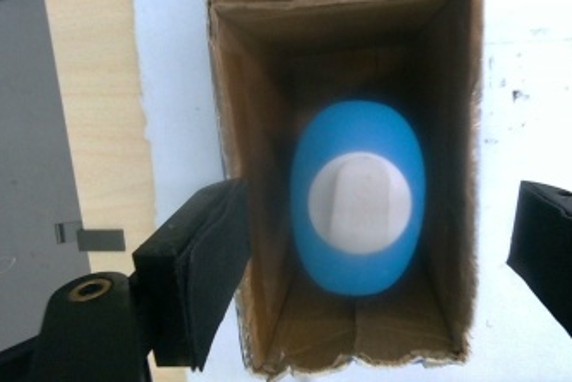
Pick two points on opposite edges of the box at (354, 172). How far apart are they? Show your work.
True size ≈ 9.6 cm
Edges: (231, 172), (474, 172)
Size in pixels = 474 - 231 = 243 px
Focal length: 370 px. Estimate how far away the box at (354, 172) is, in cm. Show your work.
Depth = focal length × true size / size in pixels = 370 × 9.6 / 243 = 14.6 cm
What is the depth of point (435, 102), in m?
0.191
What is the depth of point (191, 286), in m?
0.068
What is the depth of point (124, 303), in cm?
6.0
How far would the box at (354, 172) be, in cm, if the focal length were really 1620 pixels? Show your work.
Depth = focal length × true size / size in pixels = 1620 × 9.6 / 243 = 64.0 cm
